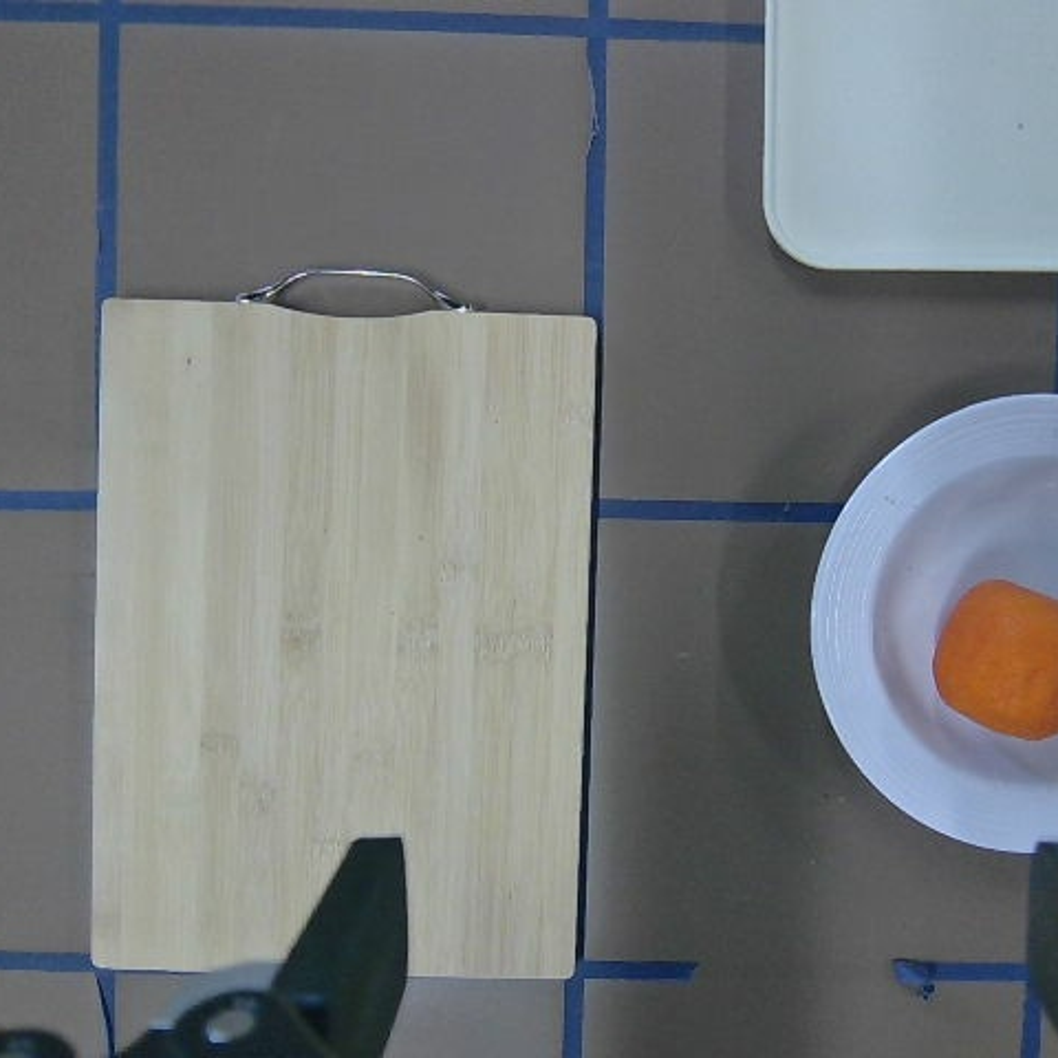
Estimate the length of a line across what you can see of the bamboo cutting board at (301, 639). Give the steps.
Real size ~ 24.1 cm
Edge pixels: (98, 633), (585, 649)
Apparent size = sqrt((585 - 98)**2 + (649 - 633)**2) = 487 px
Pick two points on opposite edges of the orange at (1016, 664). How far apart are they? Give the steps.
Real size ~ 6.6 cm
Edge pixels: (992, 729), (1043, 595)
Apparent size = sqrt((1043 - 992)**2 + (729 - 595)**2) = 143 px
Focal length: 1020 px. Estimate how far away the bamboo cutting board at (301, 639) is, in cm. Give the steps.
Distance from the camera = focal length * real size / apparent size = 1020 * 24.1 / 487 = 50.5 cm
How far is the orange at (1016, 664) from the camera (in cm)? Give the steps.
Distance from the camera = focal length * real size / apparent size = 1020 * 6.6 / 143 = 47.1 cm
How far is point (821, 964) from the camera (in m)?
0.534
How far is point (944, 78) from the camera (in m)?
0.512
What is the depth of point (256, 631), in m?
0.507
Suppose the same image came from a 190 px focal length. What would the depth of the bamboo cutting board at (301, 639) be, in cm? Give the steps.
Distance from the camera = focal length * real size / apparent size = 190 * 24.1 / 487 = 9.4 cm
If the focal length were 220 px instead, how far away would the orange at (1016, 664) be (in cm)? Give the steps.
Distance from the camera = focal length * real size / apparent size = 220 * 6.6 / 143 = 10.2 cm
